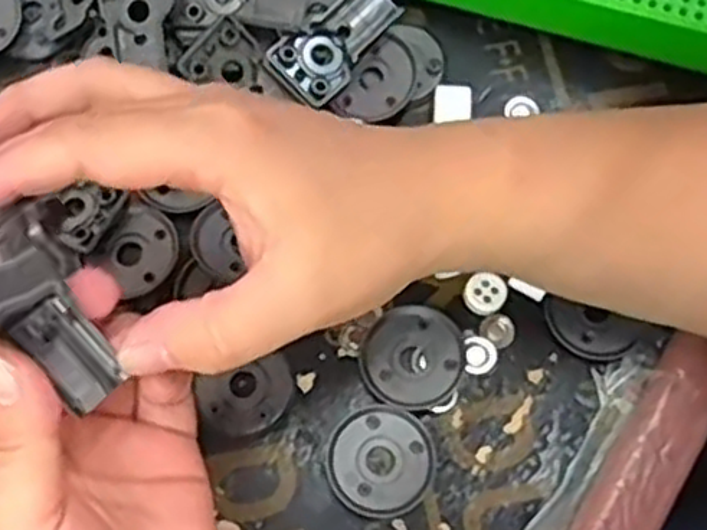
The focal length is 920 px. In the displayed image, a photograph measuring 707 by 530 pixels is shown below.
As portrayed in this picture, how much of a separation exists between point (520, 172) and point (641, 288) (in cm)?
7.1

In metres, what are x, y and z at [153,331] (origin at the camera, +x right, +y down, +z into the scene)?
(-0.057, 0.019, 0.260)

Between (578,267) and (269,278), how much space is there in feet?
0.391

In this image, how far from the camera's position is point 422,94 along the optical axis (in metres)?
0.416

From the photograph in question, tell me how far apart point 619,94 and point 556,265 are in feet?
0.456

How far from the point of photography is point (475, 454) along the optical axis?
0.376 m

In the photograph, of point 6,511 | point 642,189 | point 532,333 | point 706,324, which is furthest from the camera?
point 532,333

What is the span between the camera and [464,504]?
14.62 inches

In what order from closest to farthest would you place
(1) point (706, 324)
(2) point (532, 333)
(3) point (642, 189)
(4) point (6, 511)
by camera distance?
1. (4) point (6, 511)
2. (3) point (642, 189)
3. (1) point (706, 324)
4. (2) point (532, 333)

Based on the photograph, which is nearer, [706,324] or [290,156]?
[290,156]

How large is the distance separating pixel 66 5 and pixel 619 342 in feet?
0.929

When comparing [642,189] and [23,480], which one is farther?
[642,189]

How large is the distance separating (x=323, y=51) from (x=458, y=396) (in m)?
0.164

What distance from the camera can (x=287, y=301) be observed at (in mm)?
263

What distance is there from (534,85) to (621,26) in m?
0.045

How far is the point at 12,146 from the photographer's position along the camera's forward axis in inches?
9.87

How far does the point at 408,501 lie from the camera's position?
1.202 feet

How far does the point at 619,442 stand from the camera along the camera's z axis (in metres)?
0.373

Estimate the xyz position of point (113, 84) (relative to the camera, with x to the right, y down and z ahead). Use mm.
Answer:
(-78, -58, 293)

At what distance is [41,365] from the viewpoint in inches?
10.21

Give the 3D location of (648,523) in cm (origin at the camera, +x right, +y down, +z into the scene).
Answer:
(11.5, 10.1, 36.3)

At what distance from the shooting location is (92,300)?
27.5 cm

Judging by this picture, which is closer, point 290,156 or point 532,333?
point 290,156
